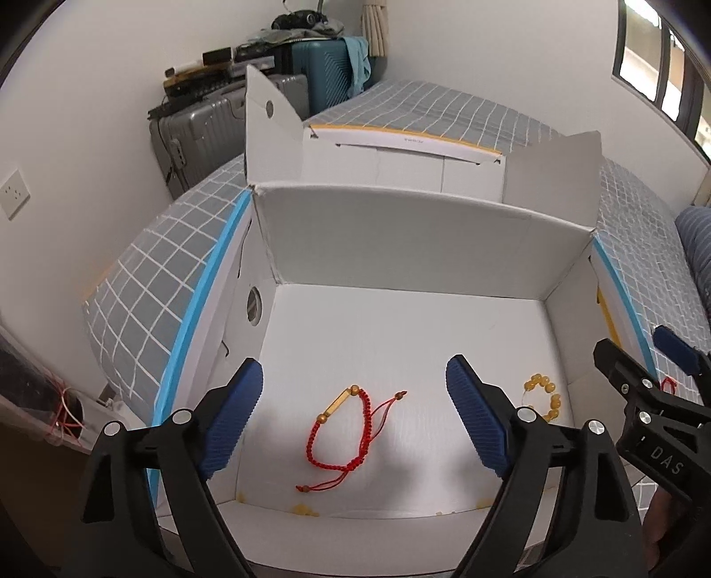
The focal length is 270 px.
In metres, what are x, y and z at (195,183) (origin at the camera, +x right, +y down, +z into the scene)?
(-0.398, -0.274, 0.570)

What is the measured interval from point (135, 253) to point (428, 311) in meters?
0.412

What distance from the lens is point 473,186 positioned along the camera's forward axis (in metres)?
0.399

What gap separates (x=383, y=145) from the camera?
0.383 meters

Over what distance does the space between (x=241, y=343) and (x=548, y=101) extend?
4.227ft

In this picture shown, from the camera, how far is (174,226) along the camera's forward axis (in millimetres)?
335

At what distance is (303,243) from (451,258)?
0.138 m

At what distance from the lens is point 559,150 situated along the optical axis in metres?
0.240

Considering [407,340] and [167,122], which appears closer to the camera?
[407,340]

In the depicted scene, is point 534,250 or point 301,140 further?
point 301,140

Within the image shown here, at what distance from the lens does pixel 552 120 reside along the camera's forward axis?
28.68 inches

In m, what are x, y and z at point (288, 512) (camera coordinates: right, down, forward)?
(-0.050, 0.171, 0.156)

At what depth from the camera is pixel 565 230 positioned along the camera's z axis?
0.200 meters

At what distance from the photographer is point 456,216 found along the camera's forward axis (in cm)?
20.8

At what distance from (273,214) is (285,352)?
0.123 meters

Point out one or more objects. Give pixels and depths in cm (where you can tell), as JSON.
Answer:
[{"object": "yellow bead bracelet", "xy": [544, 395]}, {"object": "gold tube", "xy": [338, 402], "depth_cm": 21.1}, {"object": "white cardboard box", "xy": [399, 250], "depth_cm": 24.2}]

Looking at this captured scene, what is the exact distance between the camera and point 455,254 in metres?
0.241

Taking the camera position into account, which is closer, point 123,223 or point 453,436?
point 453,436
